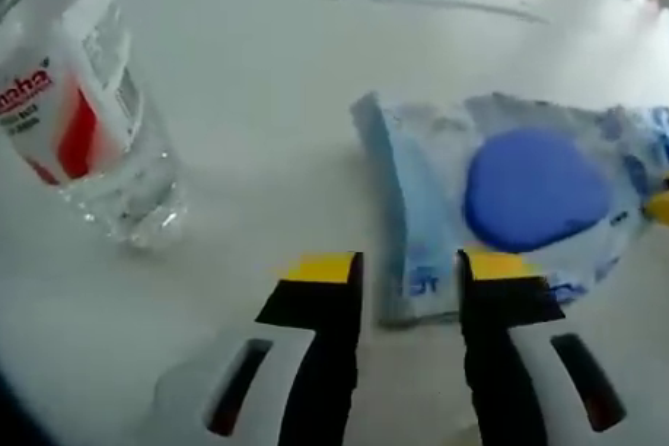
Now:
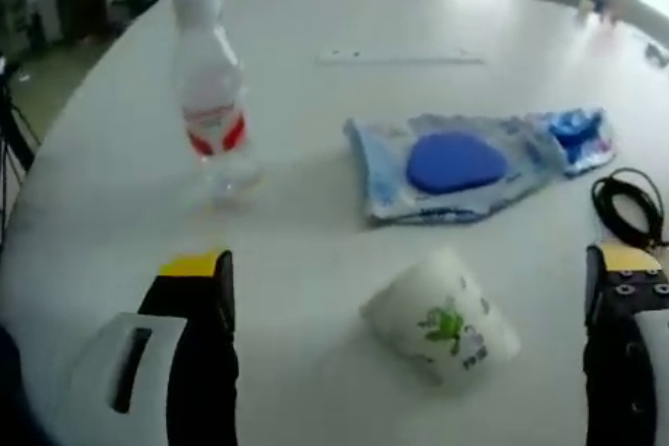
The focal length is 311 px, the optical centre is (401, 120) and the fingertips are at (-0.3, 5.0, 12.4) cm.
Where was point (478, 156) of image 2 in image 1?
[576, 178]
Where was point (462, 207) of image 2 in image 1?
[559, 279]
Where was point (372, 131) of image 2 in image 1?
[403, 120]
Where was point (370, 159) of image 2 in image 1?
[402, 177]
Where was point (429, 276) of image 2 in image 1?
out of view
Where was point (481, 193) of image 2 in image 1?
[582, 248]
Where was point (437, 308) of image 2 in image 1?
out of view
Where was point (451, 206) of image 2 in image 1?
[541, 277]
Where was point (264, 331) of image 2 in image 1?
out of view
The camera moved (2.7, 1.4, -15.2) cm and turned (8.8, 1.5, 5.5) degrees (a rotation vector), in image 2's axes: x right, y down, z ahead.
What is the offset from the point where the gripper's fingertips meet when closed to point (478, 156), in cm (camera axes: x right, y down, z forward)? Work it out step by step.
Same point in image 1: (576, 178)
Lens distortion: too large to triangulate
Estimated depth ≈ 31.9 cm
Right of the camera ≈ 8.2 cm
Down from the camera ≈ 3.8 cm
From the fingertips = (right, down, depth) - fingertips = (8.2, 3.8, 31.9) - (-0.3, 5.0, 12.4) = (8.5, -1.2, 19.5) cm
Would closing now pinch that exact spot? no
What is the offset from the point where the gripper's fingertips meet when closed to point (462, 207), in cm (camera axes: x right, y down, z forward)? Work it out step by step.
Same point in image 1: (559, 279)
Lens distortion: too large to triangulate
Estimated depth ≈ 26.8 cm
Right of the camera ≈ 5.5 cm
Down from the camera ≈ 7.8 cm
From the fingertips = (right, down, depth) - fingertips = (5.5, 7.8, 26.8) - (-0.3, 5.0, 12.4) = (5.8, 2.8, 14.4) cm
Would closing now pinch that exact spot? no
